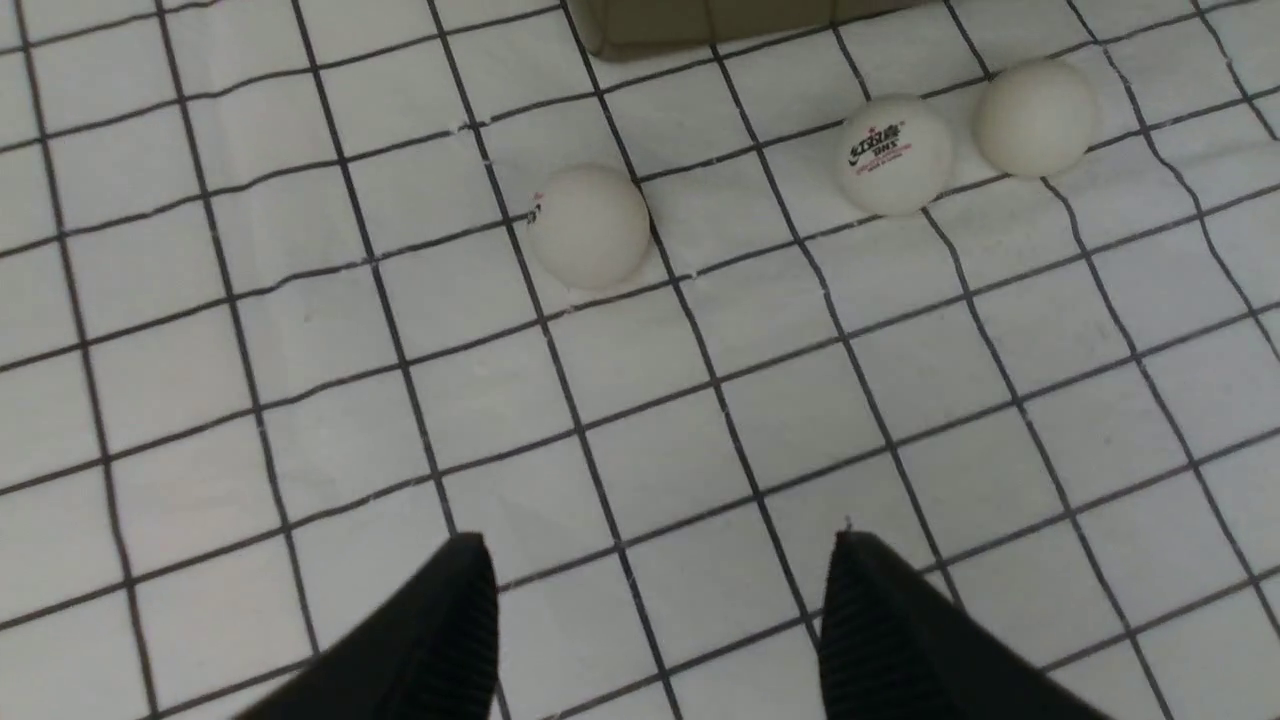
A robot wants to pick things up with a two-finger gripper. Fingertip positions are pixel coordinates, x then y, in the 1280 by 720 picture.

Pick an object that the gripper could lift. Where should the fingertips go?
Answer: [[954, 83], [1092, 188]]

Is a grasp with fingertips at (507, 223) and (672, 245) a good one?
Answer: Yes

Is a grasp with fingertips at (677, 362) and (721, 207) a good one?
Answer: No

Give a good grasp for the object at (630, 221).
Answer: [[497, 237], [678, 247]]

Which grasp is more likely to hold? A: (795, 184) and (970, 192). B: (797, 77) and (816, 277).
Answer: A

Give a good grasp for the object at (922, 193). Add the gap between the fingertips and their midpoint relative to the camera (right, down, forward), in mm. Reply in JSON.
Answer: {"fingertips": [[807, 129], [957, 219]], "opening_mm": 62, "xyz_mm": [84, -70, 321]}

